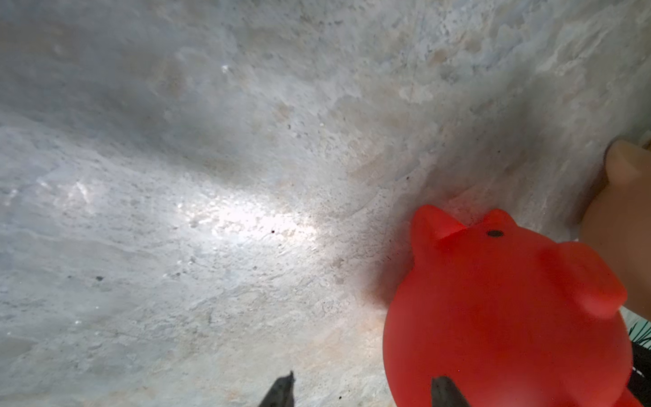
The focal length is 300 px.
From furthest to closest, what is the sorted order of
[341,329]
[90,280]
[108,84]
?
[341,329] > [90,280] > [108,84]

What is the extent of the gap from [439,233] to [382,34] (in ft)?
0.277

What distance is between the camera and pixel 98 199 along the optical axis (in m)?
0.108

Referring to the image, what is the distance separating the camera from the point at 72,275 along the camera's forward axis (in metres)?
0.118

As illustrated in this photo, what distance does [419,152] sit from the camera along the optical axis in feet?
0.459

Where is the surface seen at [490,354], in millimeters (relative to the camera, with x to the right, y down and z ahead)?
(63, 54, 106)

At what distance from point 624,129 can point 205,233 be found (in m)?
0.267

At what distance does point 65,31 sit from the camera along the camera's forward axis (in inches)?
3.42

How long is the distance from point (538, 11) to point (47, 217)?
0.646ft

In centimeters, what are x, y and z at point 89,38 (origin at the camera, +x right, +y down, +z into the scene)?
(-6.0, -4.0, 8.9)

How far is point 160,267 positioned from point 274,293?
0.168ft

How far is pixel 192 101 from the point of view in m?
0.102

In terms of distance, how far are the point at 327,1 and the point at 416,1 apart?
3.3 cm

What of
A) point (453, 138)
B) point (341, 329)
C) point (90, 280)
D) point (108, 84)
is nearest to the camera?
point (108, 84)

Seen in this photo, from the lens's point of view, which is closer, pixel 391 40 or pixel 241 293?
pixel 391 40

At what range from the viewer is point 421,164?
144 mm

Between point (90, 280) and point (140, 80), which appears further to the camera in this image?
point (90, 280)

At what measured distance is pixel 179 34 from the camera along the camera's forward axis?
0.306 feet

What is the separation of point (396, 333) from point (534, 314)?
0.064m

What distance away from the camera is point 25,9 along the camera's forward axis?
83 mm

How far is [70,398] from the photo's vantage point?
146 mm

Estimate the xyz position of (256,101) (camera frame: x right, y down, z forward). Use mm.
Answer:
(-22, -32, 108)

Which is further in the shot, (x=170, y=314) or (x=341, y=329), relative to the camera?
(x=341, y=329)
